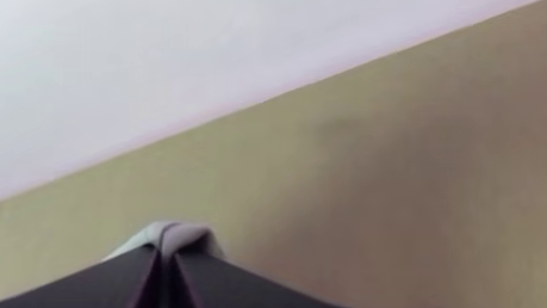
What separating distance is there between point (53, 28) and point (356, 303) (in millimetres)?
229

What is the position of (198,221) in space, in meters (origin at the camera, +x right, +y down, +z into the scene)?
(-0.041, 0.038, 0.223)

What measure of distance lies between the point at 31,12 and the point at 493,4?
305mm

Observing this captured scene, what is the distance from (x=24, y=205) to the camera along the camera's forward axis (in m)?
0.29

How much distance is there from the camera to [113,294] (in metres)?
0.06

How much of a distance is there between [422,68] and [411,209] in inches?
3.50

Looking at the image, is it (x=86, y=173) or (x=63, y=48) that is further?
(x=86, y=173)

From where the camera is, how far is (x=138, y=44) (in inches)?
9.39

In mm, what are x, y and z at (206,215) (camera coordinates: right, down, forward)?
(-36, 34, 223)

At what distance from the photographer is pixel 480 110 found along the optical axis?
0.20 meters

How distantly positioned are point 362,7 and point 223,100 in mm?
112

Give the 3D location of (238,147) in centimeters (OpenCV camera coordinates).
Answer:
(-2.1, -0.4, 24.5)

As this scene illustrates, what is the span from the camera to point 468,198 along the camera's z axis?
0.18 metres

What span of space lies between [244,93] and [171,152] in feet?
0.21

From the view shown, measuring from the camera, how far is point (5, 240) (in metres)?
0.27

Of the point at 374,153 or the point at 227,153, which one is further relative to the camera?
the point at 227,153

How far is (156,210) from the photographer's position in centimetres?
23.8

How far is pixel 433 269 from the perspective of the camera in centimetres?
16.5

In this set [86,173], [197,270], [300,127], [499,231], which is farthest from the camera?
[86,173]

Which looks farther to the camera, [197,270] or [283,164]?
[283,164]

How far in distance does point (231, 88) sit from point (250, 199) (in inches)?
3.37

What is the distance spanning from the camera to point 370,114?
22.4cm

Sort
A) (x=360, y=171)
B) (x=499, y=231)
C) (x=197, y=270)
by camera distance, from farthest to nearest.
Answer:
1. (x=360, y=171)
2. (x=499, y=231)
3. (x=197, y=270)
